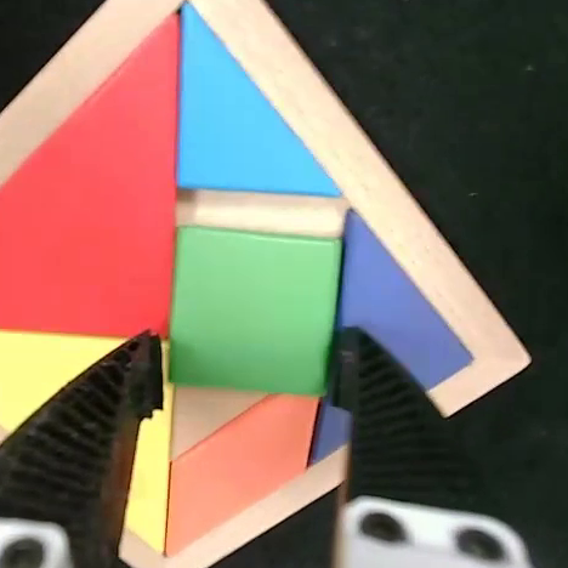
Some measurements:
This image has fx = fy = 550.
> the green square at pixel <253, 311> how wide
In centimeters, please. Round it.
4 centimeters
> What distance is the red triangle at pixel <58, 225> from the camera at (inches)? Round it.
5 inches
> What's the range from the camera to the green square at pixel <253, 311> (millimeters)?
129 millimeters
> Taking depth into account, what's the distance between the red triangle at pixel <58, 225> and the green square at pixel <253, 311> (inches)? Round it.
2 inches
